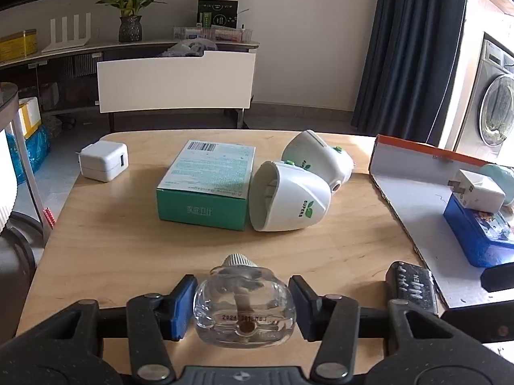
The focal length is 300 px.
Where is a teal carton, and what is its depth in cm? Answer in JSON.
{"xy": [203, 188], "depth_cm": 22.3}
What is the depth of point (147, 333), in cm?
7.6
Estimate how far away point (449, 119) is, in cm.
113.0
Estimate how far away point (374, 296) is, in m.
0.19
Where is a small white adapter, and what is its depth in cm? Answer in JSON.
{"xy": [477, 191], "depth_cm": 22.0}
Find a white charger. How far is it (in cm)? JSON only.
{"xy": [104, 159], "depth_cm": 26.1}
